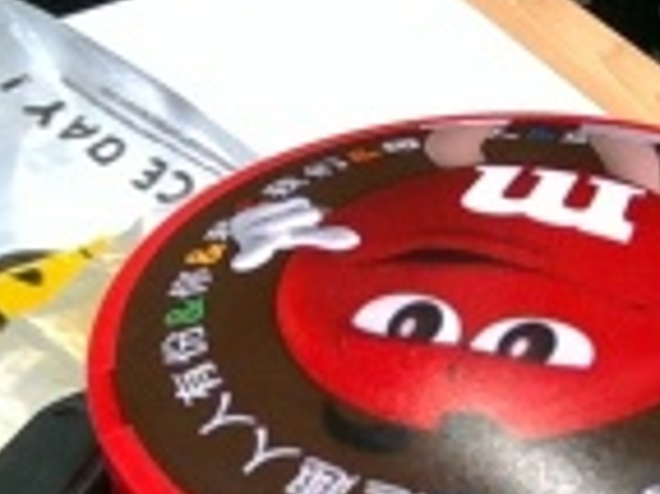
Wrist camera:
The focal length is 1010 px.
> In this picture, how far from the camera is point (302,293) (meters)? Round it. Use a full sentence.
In this image, the depth of point (302,293) is roughly 0.08 meters.
> I'd like the distance from the camera to point (436,140). Use meters. Round it. Tell me briefly.
The camera sees point (436,140) at a depth of 0.10 meters.
> How far into the scene is point (233,459), counting from the camera (meters)? Round it. Tell me briefly.
The camera sees point (233,459) at a depth of 0.07 meters.
> How far into the scene is point (177,233), counting from the camera (meters)? Round it. Use a full sentence.
Relative to the camera, point (177,233) sits at a depth of 0.10 meters.
> distance from camera to point (316,191) (meters)? Round it. Tell me briefly.
By my estimate, point (316,191) is 0.10 meters from the camera.
> Guess how far point (260,177) is from the lens. Use meters. Round it. Tell me briefly.
From the lens, point (260,177) is about 0.10 meters away.
> Please determine how far apart point (436,140) and point (186,274) are. Use meters. Round it. Tell me briefly.
Straight-line distance, point (436,140) to point (186,274): 0.03 meters.
